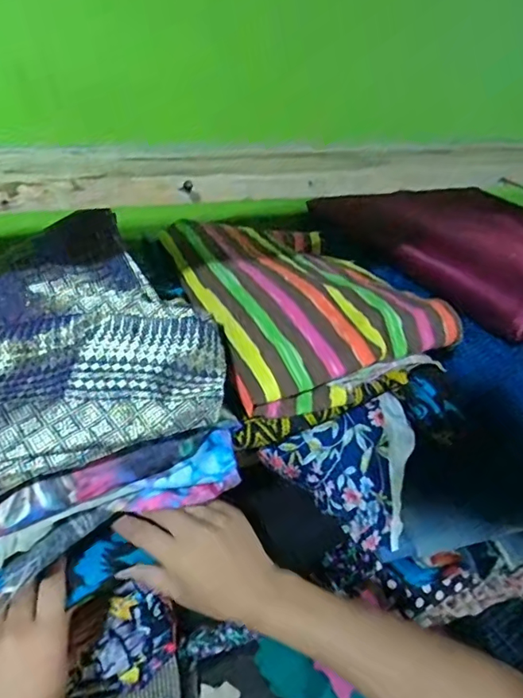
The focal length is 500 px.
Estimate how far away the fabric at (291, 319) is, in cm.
46.1
